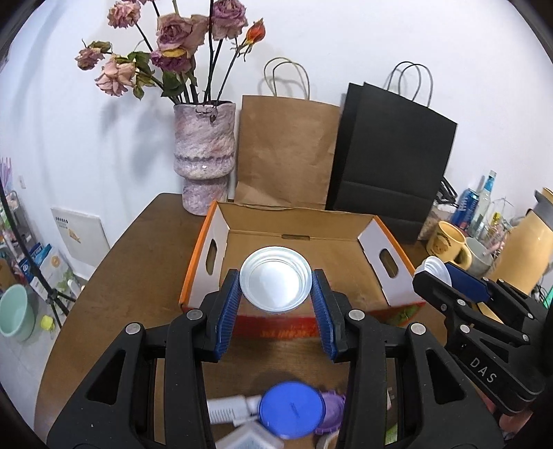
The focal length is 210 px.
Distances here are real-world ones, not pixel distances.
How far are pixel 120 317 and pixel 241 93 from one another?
1.571ft

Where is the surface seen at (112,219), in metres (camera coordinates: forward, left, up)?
(0.603, 0.584, -0.001)

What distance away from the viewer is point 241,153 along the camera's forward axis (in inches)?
17.38

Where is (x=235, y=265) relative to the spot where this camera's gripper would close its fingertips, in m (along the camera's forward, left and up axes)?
(0.211, 0.065, -0.043)

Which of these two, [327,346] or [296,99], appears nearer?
[327,346]

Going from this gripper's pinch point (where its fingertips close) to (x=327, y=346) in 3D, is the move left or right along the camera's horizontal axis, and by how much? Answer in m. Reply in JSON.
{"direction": "right", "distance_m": 0.020}

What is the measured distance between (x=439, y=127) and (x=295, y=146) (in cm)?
32.1

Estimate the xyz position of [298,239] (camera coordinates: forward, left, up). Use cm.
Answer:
(42.3, -4.6, -4.2)

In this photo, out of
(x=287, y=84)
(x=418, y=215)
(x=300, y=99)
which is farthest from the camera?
(x=418, y=215)

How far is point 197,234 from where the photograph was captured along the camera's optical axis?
400mm

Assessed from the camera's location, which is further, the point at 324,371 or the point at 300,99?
the point at 300,99

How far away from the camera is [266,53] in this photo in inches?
13.94

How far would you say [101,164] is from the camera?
49.0cm

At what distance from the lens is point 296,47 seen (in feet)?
1.124

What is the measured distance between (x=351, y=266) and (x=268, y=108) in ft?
1.139

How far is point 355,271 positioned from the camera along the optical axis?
1.197 ft

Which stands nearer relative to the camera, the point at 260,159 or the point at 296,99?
the point at 296,99

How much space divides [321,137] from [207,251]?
0.996ft

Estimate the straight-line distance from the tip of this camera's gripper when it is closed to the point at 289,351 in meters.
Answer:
0.166

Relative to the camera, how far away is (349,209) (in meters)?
0.426

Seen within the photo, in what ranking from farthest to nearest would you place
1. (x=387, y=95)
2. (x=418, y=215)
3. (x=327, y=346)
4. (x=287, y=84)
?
(x=418, y=215)
(x=287, y=84)
(x=387, y=95)
(x=327, y=346)

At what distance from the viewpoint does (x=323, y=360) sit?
22.1cm

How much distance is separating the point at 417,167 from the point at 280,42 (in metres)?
0.395

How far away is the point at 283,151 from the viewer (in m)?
0.417

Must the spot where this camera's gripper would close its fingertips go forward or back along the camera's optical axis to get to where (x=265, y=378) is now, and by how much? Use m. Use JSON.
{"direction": "forward", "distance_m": 0.066}

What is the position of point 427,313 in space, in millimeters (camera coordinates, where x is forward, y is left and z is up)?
(285, -276, -172)

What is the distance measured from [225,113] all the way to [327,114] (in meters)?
0.197
